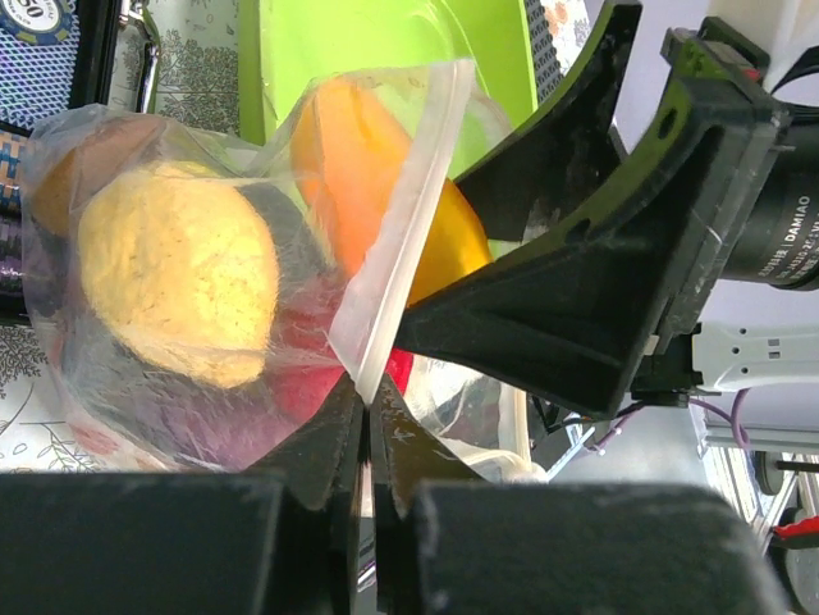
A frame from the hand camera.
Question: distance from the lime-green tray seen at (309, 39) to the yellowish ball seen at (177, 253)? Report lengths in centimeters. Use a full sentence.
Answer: The direct distance between the lime-green tray seen at (309, 39) and the yellowish ball seen at (177, 253) works out to 30 cm.

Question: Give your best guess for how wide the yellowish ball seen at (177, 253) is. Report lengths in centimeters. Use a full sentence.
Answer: The physical width of the yellowish ball seen at (177, 253) comes out to 8 cm.

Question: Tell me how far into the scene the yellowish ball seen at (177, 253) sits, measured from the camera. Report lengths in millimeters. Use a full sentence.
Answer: The yellowish ball seen at (177, 253) has a depth from the camera of 194 mm.

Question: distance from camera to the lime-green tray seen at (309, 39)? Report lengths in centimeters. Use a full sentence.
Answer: The lime-green tray seen at (309, 39) sits 43 cm from the camera.

